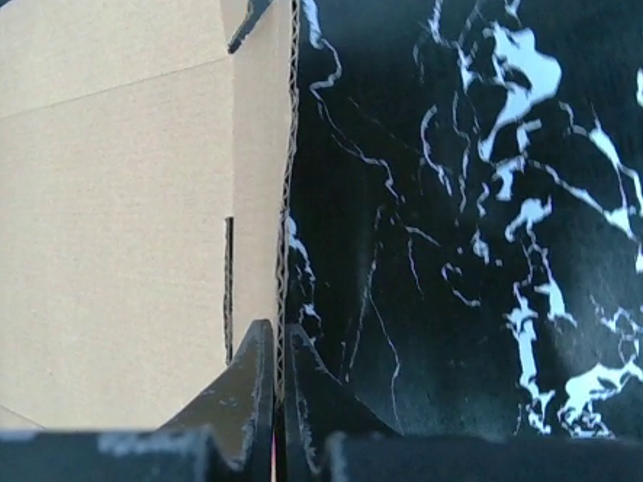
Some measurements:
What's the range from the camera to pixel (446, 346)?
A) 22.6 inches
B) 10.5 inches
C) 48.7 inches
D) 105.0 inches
B)
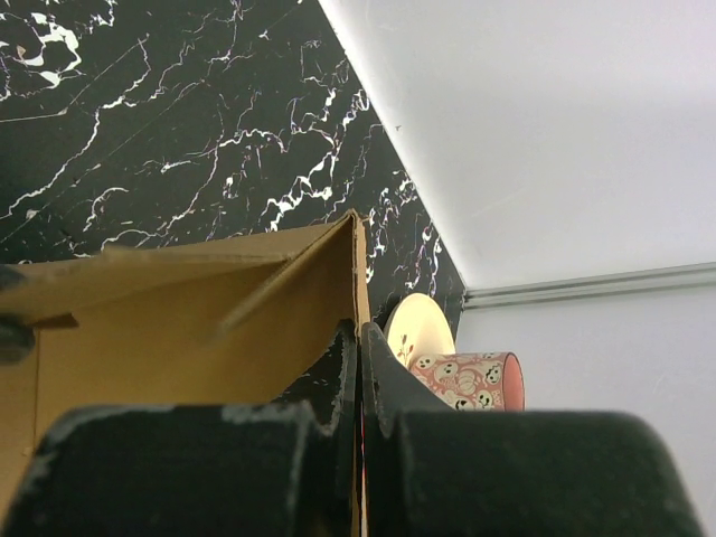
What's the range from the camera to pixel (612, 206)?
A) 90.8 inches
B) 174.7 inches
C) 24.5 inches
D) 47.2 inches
C)
